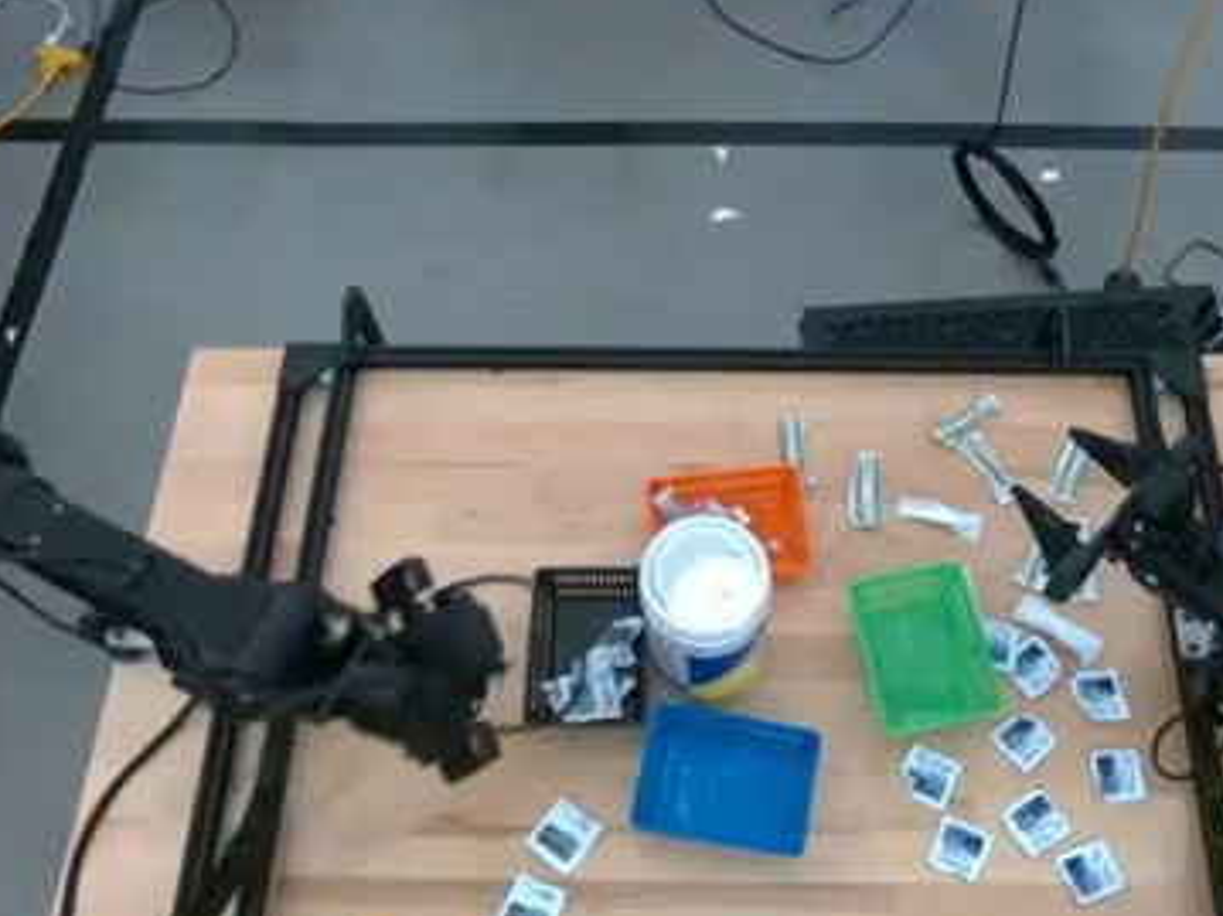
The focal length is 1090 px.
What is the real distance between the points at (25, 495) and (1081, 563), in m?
0.762
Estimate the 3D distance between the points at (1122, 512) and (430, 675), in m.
0.577
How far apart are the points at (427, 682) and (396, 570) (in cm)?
17.6
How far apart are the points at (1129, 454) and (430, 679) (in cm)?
61.1
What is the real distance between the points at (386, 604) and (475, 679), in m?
0.095
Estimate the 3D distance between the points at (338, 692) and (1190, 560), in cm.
66.4
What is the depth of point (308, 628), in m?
0.724
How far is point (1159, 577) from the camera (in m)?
0.899
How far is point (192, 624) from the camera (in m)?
0.703
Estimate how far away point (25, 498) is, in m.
0.686
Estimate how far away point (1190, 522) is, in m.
0.895
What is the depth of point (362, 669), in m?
0.737
